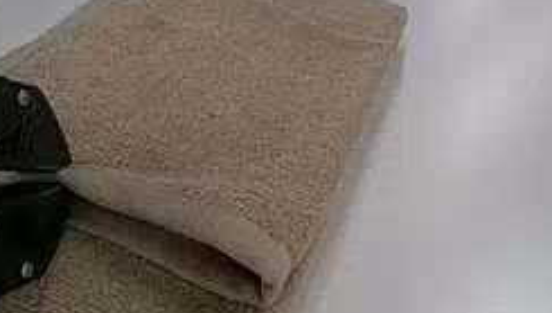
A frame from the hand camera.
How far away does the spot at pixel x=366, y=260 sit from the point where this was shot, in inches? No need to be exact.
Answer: approximately 9 inches
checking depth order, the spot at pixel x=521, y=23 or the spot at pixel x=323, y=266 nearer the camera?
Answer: the spot at pixel x=323, y=266
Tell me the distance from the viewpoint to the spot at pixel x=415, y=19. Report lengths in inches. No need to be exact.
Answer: approximately 17 inches
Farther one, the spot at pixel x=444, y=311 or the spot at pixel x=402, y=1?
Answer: the spot at pixel x=402, y=1
